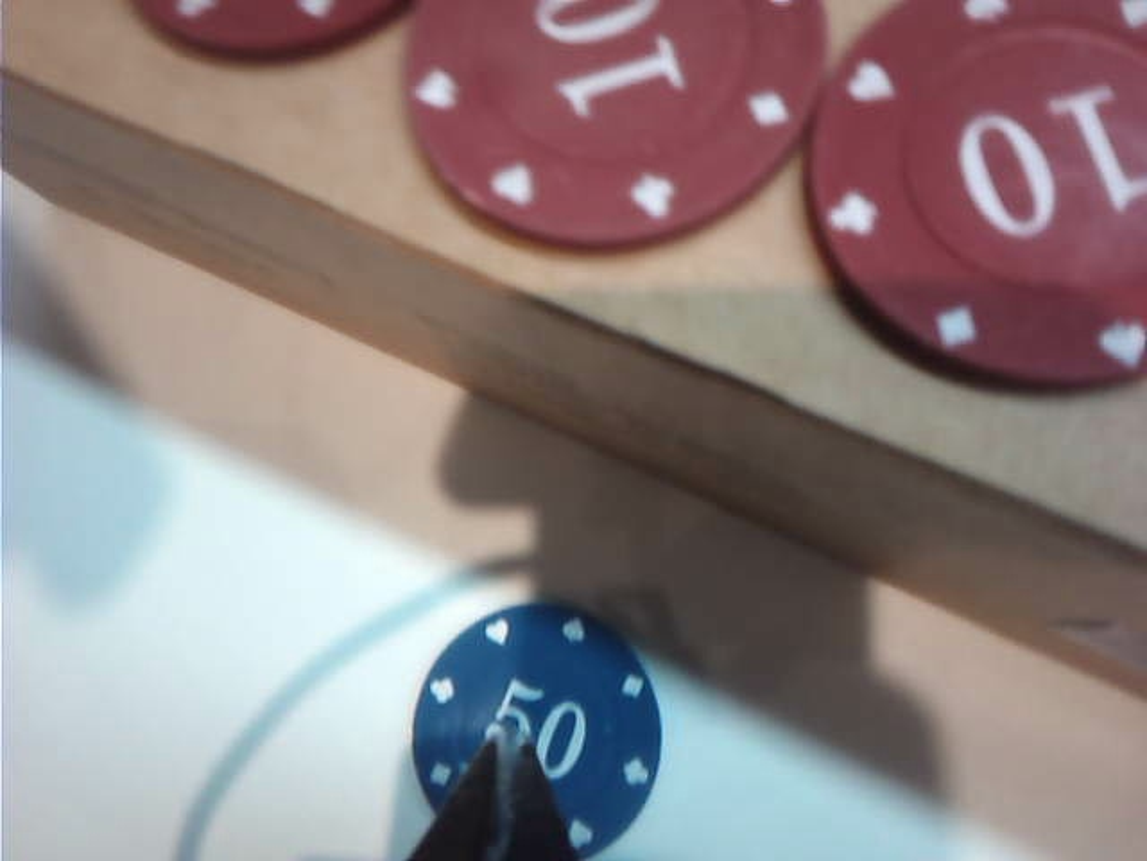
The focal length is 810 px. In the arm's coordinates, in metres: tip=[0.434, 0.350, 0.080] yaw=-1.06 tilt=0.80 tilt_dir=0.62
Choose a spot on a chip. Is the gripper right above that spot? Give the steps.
Chip: pixel (595, 124)
Where the gripper would land: (553, 715)
Error right in the image: about 0.013 m
Error up in the image: about 0.058 m
Image right, in the arm's axes = (cos(yaw), sin(yaw)) = (cos(-1.06), sin(-1.06)) = (0.489, -0.872)
Image up, in the arm's axes = (-sin(yaw), cos(yaw)) = (0.872, 0.489)
Move = error right * image right + error up * image up = 0.013 * (0.489, -0.872) + 0.058 * (0.872, 0.489) = (0.057, 0.017) m
Target = tip + move = (0.434, 0.350) + (0.057, 0.017) = (0.491, 0.367) m
Distance to move = sqrt(0.057^2 + 0.017^2) = 0.059 m
Lined up (within 0.02 m)? 0.059 >= 0.02, so no
